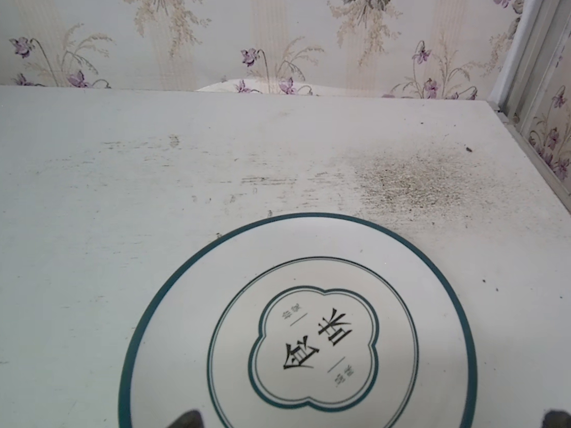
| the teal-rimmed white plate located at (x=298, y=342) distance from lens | 8 in |
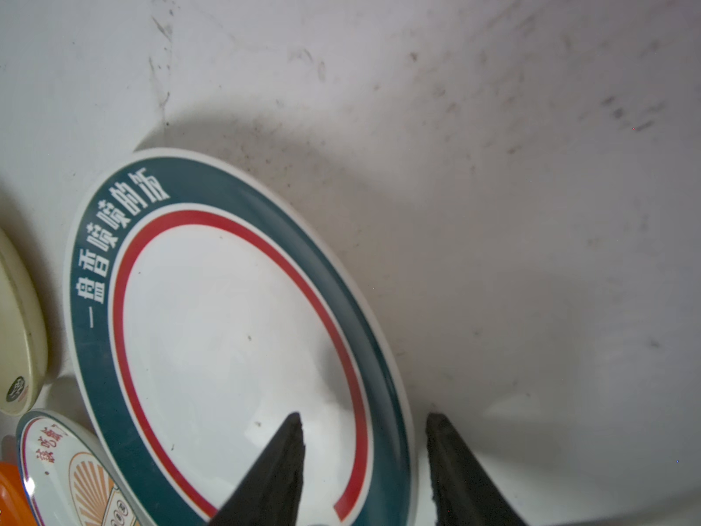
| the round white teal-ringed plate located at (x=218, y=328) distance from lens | 5 in |
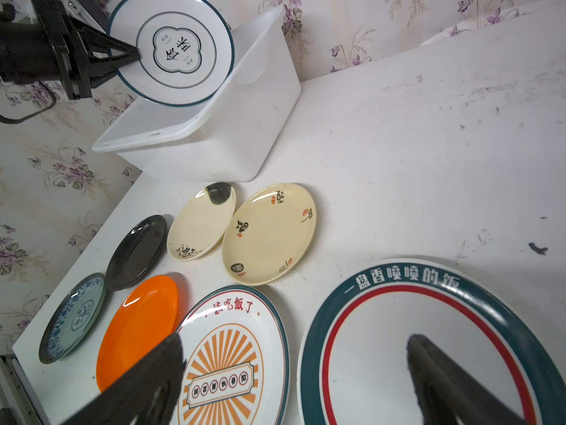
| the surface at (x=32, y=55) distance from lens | 11 in |
